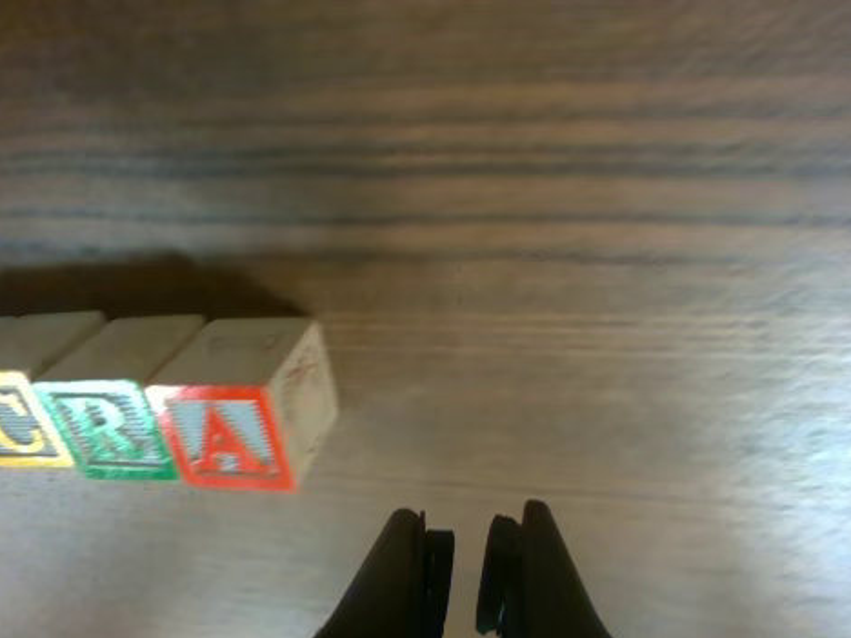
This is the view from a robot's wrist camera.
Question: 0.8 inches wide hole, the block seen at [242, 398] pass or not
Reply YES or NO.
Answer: NO.

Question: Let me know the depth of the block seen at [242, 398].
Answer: Roughly 5.0 inches.

